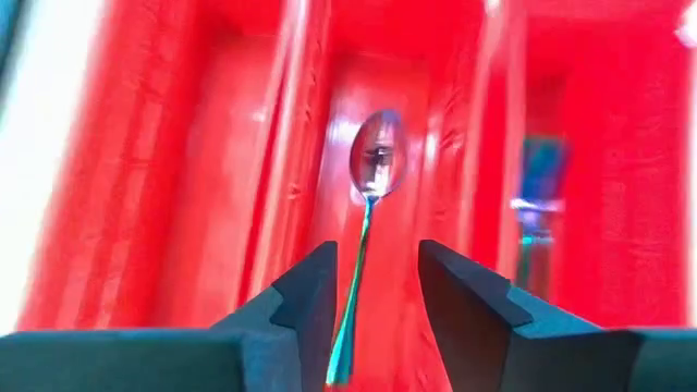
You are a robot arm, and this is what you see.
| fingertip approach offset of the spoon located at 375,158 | 15.6cm |
